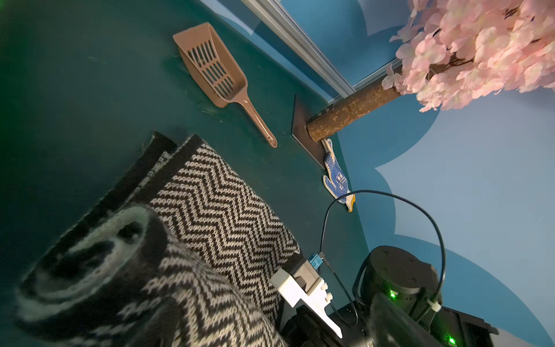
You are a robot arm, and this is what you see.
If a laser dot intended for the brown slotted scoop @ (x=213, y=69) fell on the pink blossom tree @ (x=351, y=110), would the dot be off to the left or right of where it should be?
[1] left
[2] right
2
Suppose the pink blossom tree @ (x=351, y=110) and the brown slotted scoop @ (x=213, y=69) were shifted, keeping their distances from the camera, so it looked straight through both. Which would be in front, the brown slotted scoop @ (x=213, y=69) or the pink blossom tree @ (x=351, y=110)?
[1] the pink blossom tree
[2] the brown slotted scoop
2
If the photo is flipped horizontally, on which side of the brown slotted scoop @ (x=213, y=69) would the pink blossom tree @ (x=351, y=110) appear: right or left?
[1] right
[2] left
2
